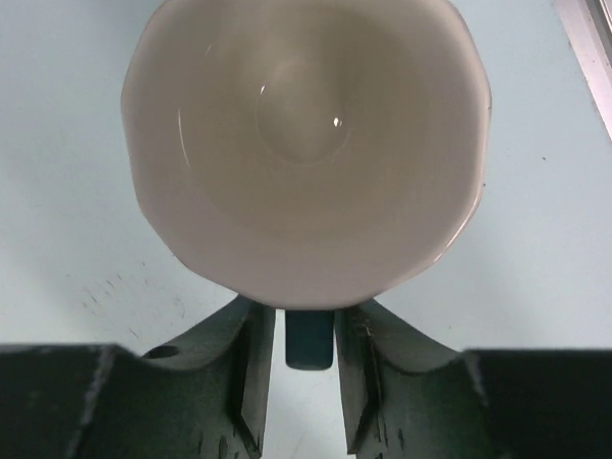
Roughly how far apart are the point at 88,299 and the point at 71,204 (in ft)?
0.187

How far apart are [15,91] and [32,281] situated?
0.102m

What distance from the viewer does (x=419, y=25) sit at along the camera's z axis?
0.282ft

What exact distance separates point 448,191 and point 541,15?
0.144m

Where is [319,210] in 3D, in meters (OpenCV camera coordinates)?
(0.004, -0.005, 0.108)

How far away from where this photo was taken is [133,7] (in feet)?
0.578

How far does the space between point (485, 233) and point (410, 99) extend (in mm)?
142

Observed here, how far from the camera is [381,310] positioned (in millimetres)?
103

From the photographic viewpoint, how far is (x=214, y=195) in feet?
0.337

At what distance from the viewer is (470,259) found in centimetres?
22.0

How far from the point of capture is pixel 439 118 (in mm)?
93

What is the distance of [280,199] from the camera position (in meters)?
0.110

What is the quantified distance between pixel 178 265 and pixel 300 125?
0.133 metres

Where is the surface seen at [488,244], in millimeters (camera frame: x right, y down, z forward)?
(100, 8, 217)

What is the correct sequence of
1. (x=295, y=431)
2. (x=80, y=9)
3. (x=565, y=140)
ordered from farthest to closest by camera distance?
(x=295, y=431) > (x=565, y=140) > (x=80, y=9)

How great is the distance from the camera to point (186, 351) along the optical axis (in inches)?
2.93

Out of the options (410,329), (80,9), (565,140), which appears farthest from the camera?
(565,140)

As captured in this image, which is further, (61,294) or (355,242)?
(61,294)

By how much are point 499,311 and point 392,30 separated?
194 mm

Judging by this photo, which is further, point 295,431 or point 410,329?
point 295,431

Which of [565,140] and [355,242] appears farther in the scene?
[565,140]

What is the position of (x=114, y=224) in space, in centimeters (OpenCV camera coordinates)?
(-10.2, -0.3, 21.1)

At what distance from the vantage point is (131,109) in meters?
0.090
